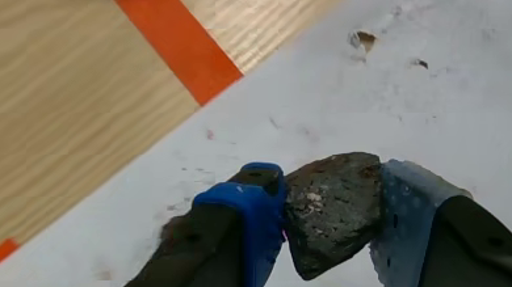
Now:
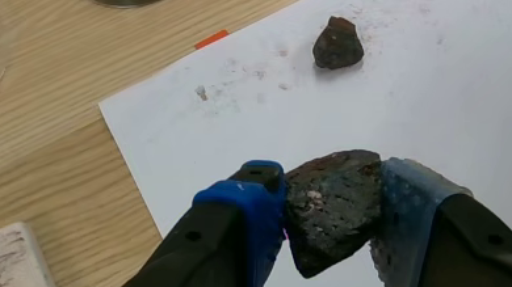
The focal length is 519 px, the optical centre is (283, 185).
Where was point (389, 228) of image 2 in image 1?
on the gripper
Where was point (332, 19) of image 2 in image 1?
[167, 228]
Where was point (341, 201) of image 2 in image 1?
moved
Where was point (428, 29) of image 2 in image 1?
hidden
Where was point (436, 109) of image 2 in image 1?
out of view
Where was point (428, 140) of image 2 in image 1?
out of view
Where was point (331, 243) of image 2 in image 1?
moved
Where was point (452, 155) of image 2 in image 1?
out of view
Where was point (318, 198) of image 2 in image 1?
moved
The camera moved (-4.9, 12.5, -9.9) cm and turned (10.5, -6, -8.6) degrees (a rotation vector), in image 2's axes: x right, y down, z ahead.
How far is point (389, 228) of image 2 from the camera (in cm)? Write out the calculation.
Match in image 1: it moves with the camera, so can't triangulate
Depth by eye ≈ 13.2 cm
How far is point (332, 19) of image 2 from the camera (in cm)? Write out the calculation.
Match in image 1: (167, 228)
Lens distortion: small
Without the rotation = (167, 228) rotated by (-10.5, 6, 8.6) degrees = (208, 310)
Shift in y = 310 - 19 = 291 px
Pixels from centre = 310 - 185 = 125 px
Depth = (focal length × move down - pixels from centre × move ahead) / shift = (519 × 12.5 - 125 × (-9.9)) / 291 = (6487.5 - (-1237.5)) / 291 = 7725 / 291 = 26.5 cm
